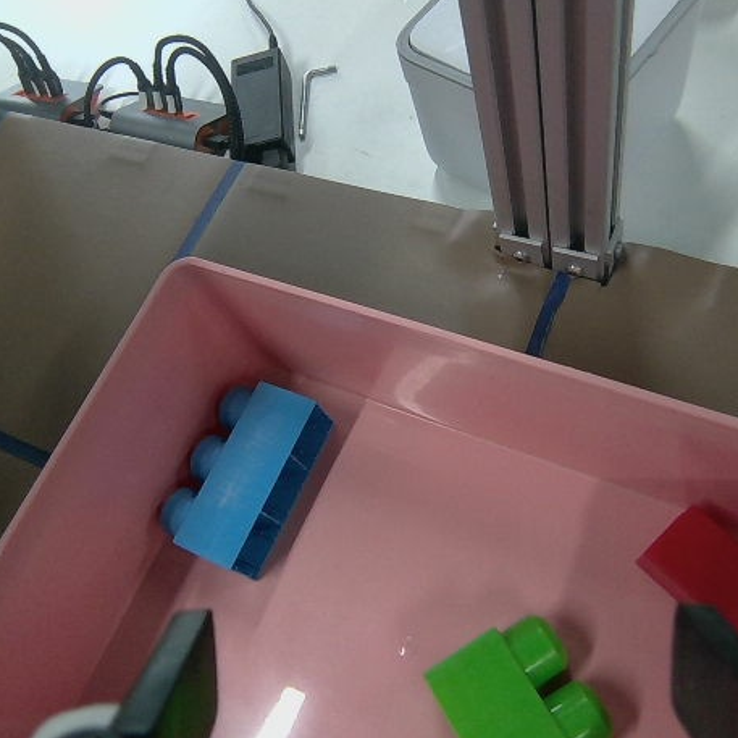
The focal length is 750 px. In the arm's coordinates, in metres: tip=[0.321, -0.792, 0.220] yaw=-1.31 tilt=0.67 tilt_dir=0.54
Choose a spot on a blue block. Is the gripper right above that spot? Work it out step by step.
Blue block: pixel (254, 470)
Going straight down, the gripper lands at: (512, 702)
Offset right in the picture ≈ -0.119 m
Offset up in the picture ≈ 0.112 m
Picture right, in the arm's axes = (cos(yaw), sin(yaw)) = (cos(-1.31), sin(-1.31)) = (0.258, -0.966)
Picture up, in the arm's axes = (-sin(yaw), cos(yaw)) = (0.966, 0.258)
Move = offset right * picture right + offset up * picture up = -0.119 * (0.258, -0.966) + 0.112 * (0.966, 0.258) = (0.077, 0.144) m
Target = tip + move = (0.321, -0.792) + (0.077, 0.144) = (0.398, -0.648) m
Length of the move = sqrt(0.077^2 + 0.144^2) = 0.163 m
Lined up (within 0.02 m)? 0.163 >= 0.02, so no
